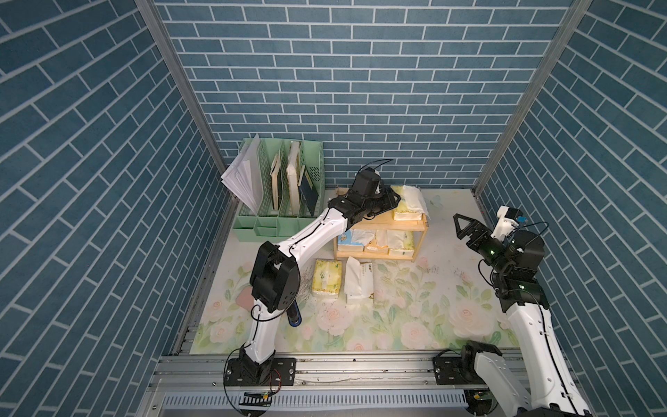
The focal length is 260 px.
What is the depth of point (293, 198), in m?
1.033
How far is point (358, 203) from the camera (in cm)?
67.4
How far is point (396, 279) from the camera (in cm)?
94.5
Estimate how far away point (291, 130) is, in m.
1.026
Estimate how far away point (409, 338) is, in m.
0.821
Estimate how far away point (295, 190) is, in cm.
100.0
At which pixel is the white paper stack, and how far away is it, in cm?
(244, 180), 92.9 cm
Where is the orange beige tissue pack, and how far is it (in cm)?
(373, 246), 96.0 cm
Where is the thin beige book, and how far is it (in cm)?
(275, 169), 101.3 cm
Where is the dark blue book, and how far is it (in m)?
(307, 188), 1.107 m
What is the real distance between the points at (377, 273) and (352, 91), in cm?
66.8
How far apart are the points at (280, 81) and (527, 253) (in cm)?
88.3
